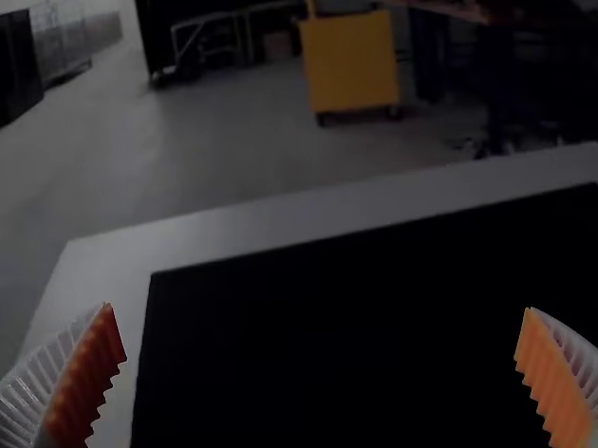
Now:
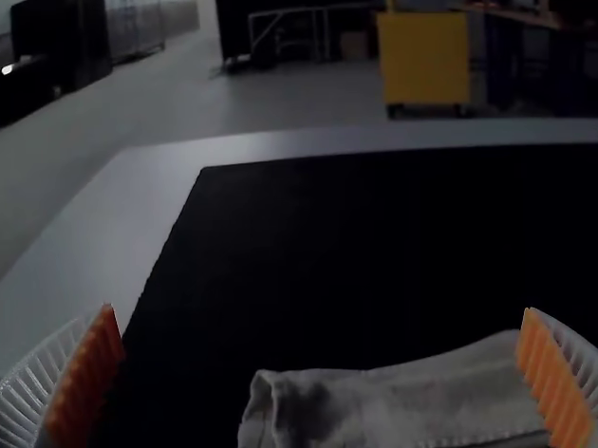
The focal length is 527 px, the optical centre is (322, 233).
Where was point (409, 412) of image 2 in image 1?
out of view
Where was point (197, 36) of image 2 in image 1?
[122, 47]
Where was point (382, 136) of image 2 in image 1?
[320, 213]
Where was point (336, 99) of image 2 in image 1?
[264, 108]
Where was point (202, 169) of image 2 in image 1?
[152, 275]
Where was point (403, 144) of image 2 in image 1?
[342, 225]
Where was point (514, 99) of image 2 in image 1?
[444, 90]
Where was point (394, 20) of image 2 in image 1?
[317, 26]
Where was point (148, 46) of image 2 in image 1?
[76, 65]
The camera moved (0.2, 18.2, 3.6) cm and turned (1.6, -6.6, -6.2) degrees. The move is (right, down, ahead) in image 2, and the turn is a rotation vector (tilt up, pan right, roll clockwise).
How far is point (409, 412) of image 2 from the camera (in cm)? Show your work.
Match in image 1: out of view, so can't triangulate
Depth ≈ 35.2 cm
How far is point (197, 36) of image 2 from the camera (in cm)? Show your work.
Match in image 1: (122, 47)
Lens distortion: too large to triangulate
Depth ≈ 721.8 cm
